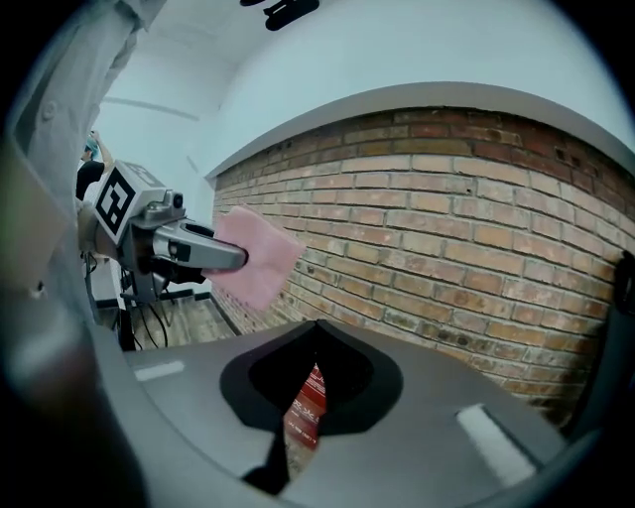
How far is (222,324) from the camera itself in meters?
1.25

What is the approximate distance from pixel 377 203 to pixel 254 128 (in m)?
0.76

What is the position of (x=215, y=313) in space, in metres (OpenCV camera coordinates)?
(-1.114, 0.698, 1.395)

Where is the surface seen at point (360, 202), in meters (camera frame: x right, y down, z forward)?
(0.144, -0.155, 0.473)

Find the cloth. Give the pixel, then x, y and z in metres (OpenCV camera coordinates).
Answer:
(257, 257), at (-0.069, 0.009, 0.167)

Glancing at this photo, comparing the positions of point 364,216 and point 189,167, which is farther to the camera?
point 189,167

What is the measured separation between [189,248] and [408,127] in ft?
2.02

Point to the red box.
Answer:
[306,407]

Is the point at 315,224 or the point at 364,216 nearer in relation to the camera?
the point at 364,216

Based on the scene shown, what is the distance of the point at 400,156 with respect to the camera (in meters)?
0.38

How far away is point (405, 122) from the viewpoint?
1.170 feet

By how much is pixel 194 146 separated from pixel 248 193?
1.24m

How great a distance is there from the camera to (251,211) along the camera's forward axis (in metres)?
0.16

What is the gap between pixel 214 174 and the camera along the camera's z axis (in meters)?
1.25

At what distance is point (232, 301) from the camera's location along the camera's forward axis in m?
1.16

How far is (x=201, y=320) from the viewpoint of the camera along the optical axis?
121.4 centimetres

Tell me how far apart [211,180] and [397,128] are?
184.8 centimetres

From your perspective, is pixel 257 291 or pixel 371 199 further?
pixel 371 199

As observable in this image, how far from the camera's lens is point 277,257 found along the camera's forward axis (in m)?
0.17
